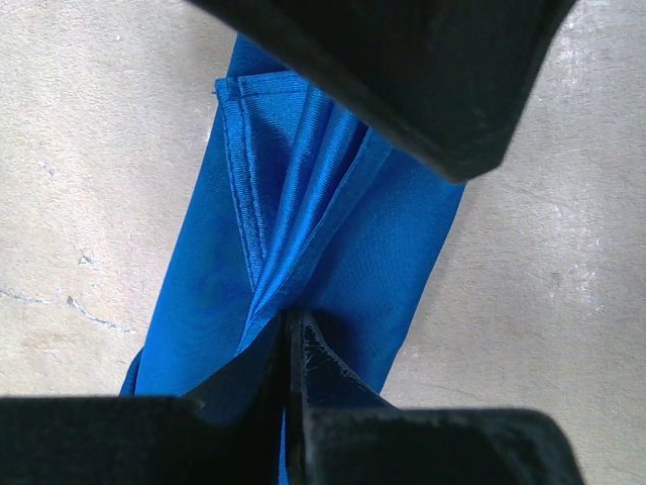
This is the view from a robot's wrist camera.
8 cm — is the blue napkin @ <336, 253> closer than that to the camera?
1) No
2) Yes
1) No
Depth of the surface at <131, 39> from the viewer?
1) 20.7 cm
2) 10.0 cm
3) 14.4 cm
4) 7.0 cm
3) 14.4 cm
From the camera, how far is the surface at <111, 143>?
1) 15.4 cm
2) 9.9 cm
1) 15.4 cm
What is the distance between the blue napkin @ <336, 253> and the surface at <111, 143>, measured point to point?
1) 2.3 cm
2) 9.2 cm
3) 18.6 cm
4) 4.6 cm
2) 9.2 cm
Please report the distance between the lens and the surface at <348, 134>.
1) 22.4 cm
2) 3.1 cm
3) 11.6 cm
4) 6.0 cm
3) 11.6 cm
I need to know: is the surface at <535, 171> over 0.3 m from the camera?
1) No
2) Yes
1) No
